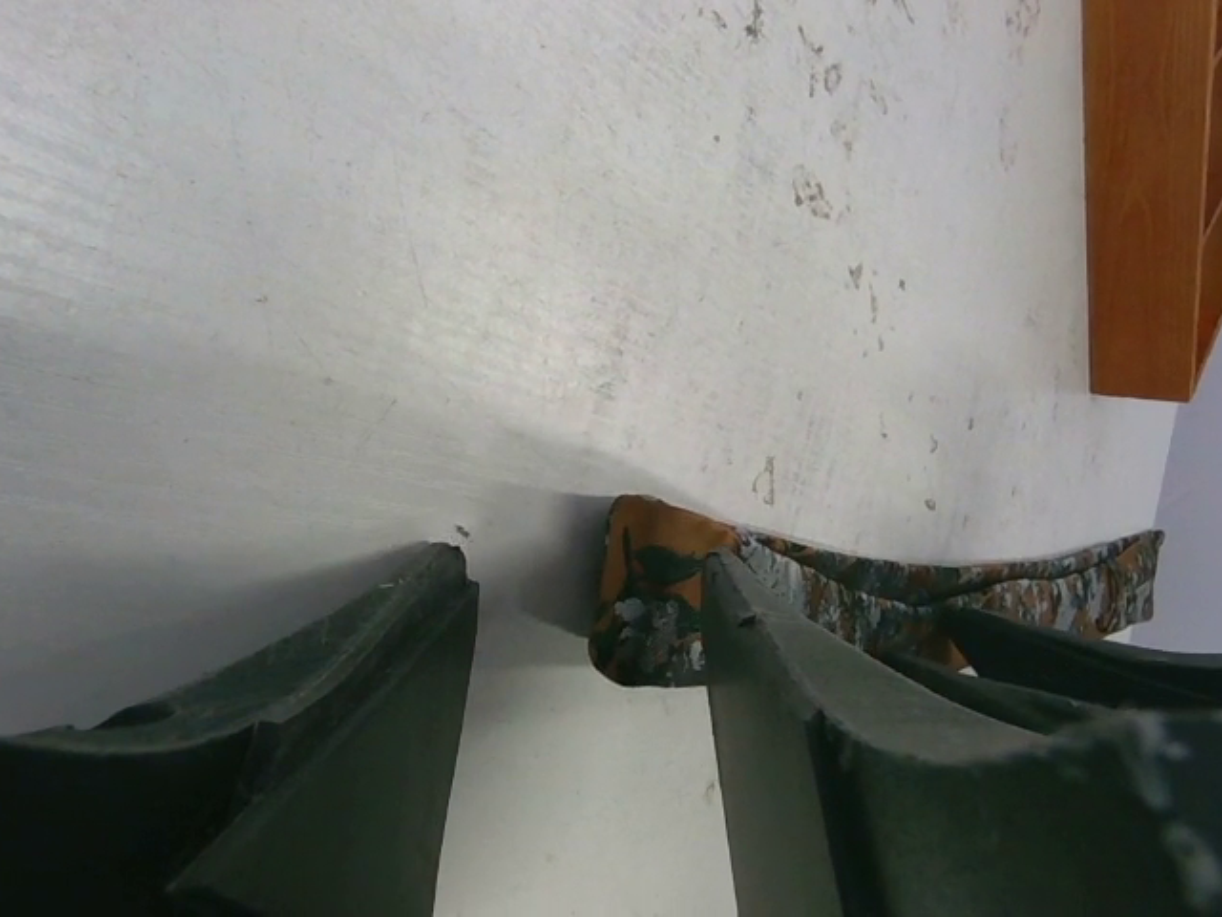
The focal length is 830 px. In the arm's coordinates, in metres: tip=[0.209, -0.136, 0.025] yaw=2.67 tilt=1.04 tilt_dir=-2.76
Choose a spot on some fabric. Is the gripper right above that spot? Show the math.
Fabric: pixel (1081, 593)
Spot straight below the gripper: (507, 541)
Offset right in the picture ≈ 0.435 m
Offset up in the picture ≈ -0.115 m
Picture right, in the arm's axes = (cos(yaw), sin(yaw)) = (cos(2.67), sin(2.67)) = (-0.891, 0.454)
Picture up, in the arm's axes = (-sin(yaw), cos(yaw)) = (-0.454, -0.891)
Move = offset right * picture right + offset up * picture up = 0.435 * (-0.891, 0.454) + (-0.115) * (-0.454, -0.891) = (-0.335, 0.300) m
Target = tip + move = (0.209, -0.136) + (-0.335, 0.300) = (-0.126, 0.164) m
Length of the move = sqrt((-0.335)^2 + 0.300^2) = 0.450 m
Lined up (within 0.02 m)? 0.450 >= 0.02, so no
